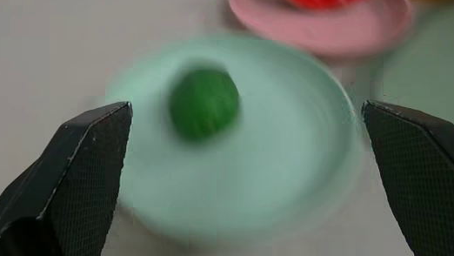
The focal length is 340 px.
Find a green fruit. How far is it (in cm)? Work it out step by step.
Pixel: (203, 101)
Edge pixels: (171, 118), (234, 86)
Apparent size = √((234 − 171)² + (118 − 86)²) = 71 px
True size ≈ 5.0 cm
Distance from the camera = focal length × true size ÷ apparent size = 340 × 5.0 ÷ 71 = 23.9 cm
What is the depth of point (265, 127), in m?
0.256
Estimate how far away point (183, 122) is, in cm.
23.2
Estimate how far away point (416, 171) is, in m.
0.076
